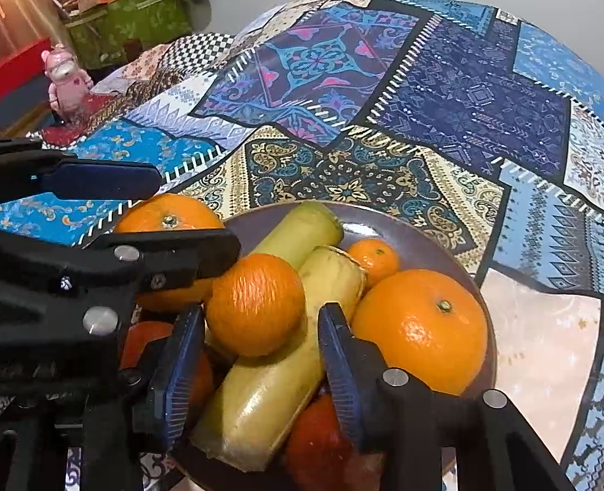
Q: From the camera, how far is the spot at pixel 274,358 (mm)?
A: ~129mm
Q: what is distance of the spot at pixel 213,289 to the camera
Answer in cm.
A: ~12.1cm
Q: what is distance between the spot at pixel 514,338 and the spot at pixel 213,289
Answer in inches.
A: ~6.7in
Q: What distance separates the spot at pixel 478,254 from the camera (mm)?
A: ~215mm
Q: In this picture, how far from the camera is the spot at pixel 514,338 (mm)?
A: ~168mm
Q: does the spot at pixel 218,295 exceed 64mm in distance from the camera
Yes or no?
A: Yes
